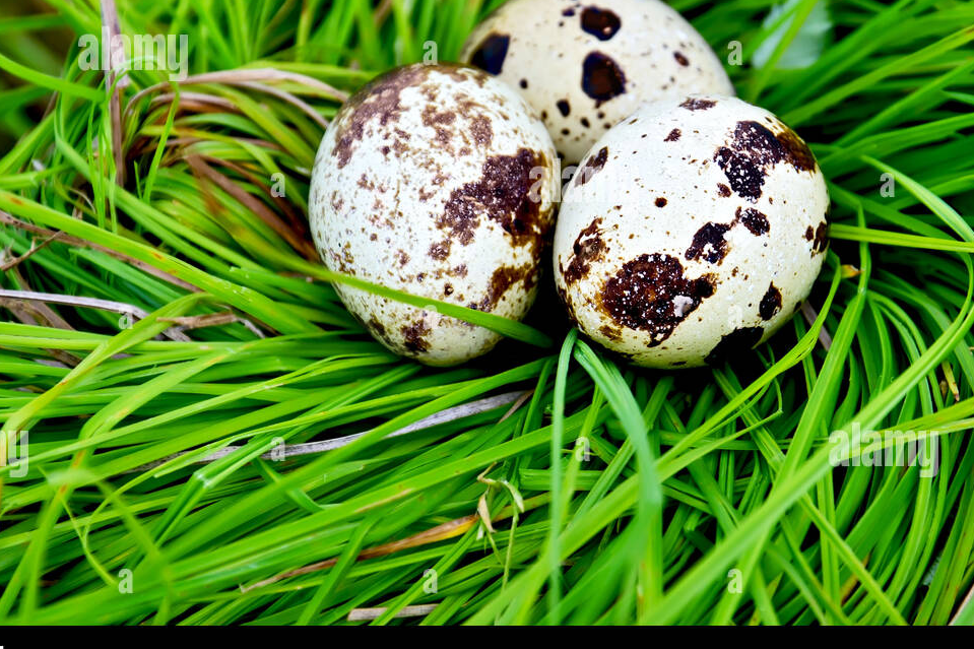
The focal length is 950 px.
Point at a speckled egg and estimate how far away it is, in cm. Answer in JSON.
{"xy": [434, 204], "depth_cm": 9.8}
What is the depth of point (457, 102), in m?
0.102
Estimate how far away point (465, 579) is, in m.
0.094
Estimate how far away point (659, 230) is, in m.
0.095
